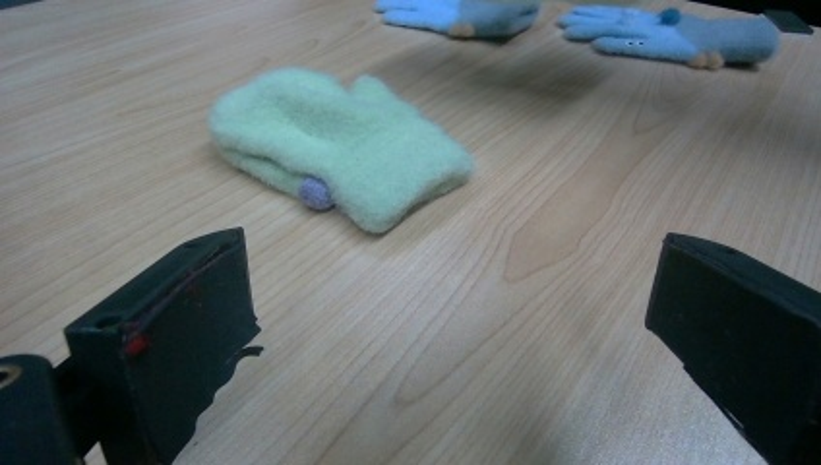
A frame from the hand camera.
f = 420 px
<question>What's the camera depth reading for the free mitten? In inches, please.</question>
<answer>6.8</answer>
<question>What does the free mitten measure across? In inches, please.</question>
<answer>4.3</answer>
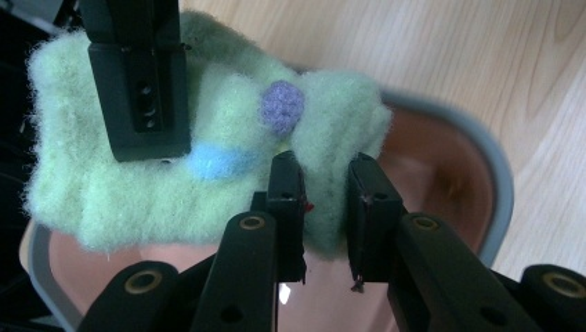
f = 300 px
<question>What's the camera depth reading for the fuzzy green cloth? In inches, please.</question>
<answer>3.7</answer>
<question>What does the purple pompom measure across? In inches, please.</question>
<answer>0.6</answer>
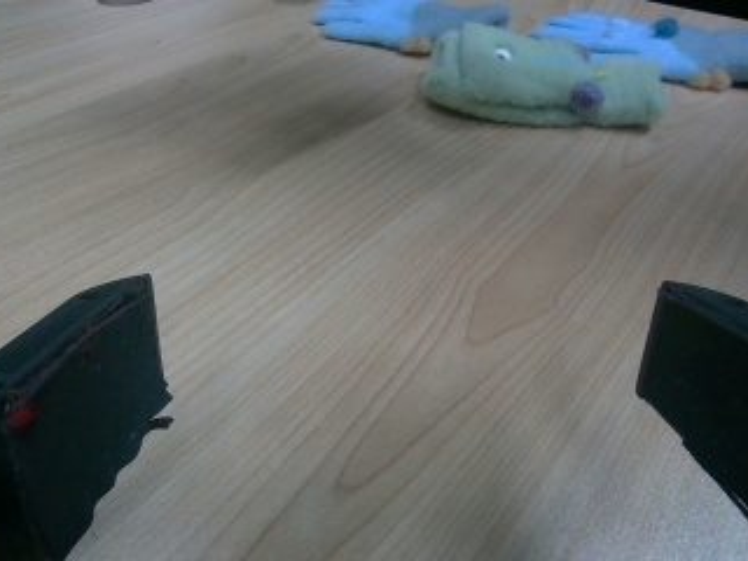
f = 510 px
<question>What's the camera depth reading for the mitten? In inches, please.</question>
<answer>9.4</answer>
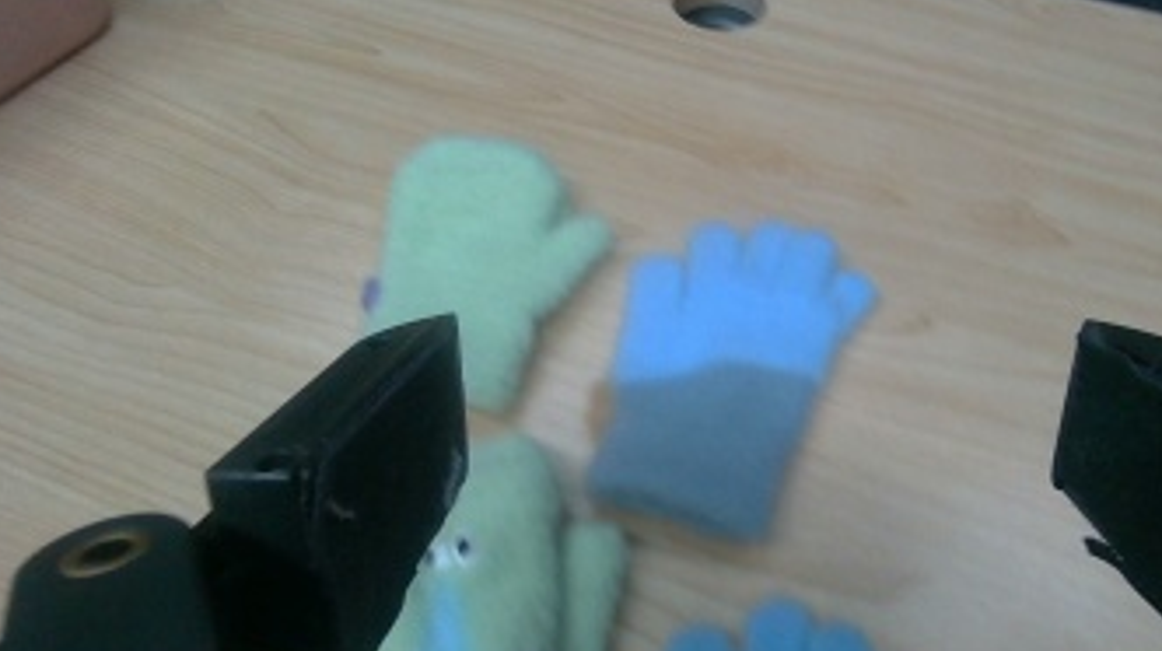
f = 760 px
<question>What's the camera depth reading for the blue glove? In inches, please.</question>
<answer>10.0</answer>
